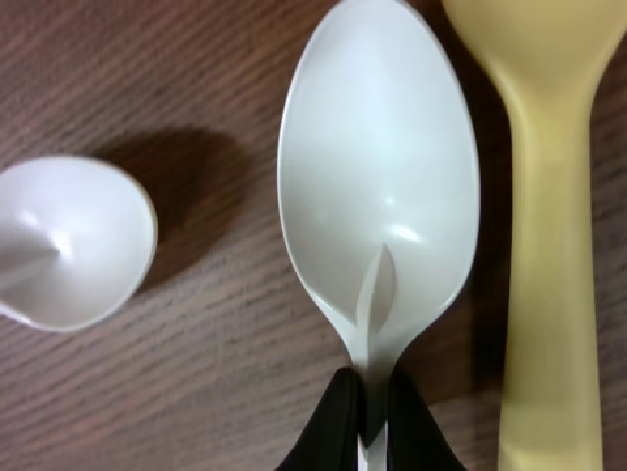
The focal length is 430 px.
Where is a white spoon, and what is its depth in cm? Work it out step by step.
Pixel: (380, 198)
Edges: (285, 235), (476, 235)
Span in the image = 476 - 285 = 191 px
True span: about 3.8 cm
Depth = focal length * true span / span in the image = 430 * 3.8 / 191 = 8.6 cm
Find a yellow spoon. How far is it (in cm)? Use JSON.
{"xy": [540, 41], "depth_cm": 6.9}
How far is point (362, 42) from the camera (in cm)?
7.4
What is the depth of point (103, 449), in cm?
11.8
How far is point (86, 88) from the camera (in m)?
0.09
